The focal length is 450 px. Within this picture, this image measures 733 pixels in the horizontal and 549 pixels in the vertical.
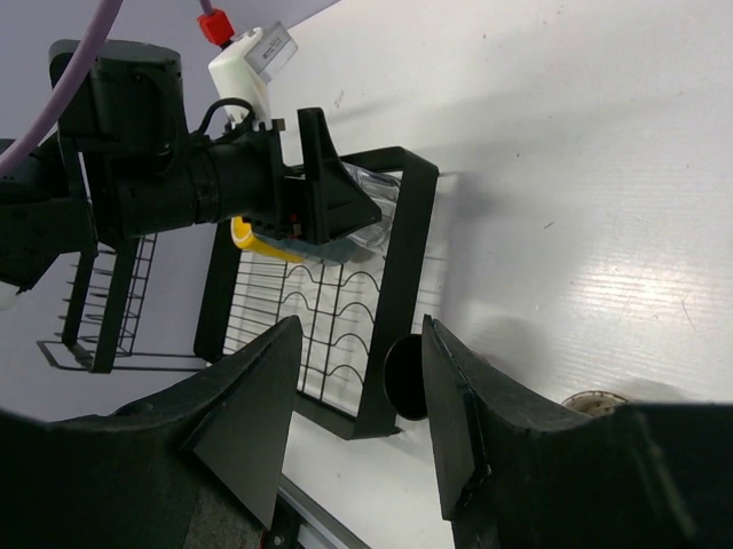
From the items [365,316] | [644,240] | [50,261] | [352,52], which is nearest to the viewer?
[50,261]

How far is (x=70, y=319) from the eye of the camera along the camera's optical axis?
581mm

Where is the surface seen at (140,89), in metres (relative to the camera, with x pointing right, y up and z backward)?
(-0.134, 0.104, -0.254)

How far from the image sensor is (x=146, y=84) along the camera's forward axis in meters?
0.254

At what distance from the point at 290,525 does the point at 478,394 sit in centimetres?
56.4

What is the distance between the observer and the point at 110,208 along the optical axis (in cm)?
28.3

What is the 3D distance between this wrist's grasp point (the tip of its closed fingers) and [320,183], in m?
0.205

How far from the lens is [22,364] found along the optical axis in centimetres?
66.4

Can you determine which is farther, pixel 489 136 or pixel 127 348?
pixel 127 348

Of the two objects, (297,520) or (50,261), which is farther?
(297,520)

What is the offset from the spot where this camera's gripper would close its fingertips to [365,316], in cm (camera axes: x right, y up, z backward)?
(-0.5, -3.3, -37.4)

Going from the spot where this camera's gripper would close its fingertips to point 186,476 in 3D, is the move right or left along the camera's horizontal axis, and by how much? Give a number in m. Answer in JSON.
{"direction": "left", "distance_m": 0.021}

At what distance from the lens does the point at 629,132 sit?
1.141 ft

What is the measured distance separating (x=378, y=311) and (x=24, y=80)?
0.637 m

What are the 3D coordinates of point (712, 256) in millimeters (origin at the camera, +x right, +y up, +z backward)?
(224, 10, -295)

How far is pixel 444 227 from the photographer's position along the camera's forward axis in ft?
1.534

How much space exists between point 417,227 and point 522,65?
18.6 centimetres

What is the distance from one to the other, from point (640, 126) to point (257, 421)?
36.5cm

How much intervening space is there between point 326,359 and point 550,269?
0.285m

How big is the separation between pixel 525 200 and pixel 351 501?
0.370m

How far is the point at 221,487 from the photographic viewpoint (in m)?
0.076

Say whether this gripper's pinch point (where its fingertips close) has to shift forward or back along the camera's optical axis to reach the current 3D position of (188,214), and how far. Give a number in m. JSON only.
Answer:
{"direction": "forward", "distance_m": 0.161}

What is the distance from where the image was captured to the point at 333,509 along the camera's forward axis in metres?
0.515

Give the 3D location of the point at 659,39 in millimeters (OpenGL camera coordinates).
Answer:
(219, 179, -343)

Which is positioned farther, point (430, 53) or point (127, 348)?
point (127, 348)

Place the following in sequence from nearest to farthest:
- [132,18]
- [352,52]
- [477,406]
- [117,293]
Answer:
[477,406], [117,293], [352,52], [132,18]

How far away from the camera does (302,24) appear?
30.65 inches
